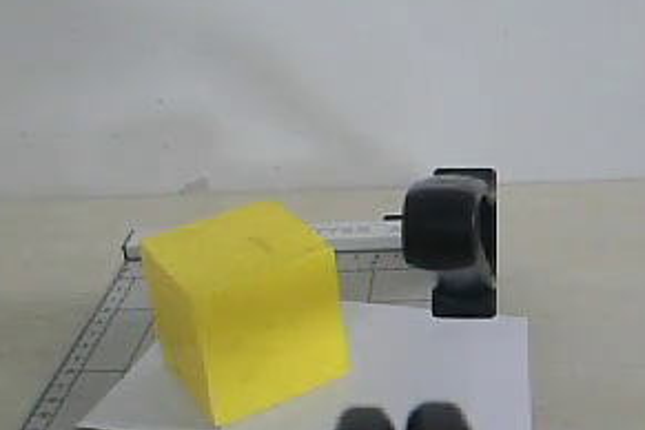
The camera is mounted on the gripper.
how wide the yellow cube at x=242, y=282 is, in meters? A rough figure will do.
Around 0.08 meters
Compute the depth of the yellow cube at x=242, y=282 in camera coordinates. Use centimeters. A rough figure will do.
Around 42 centimeters
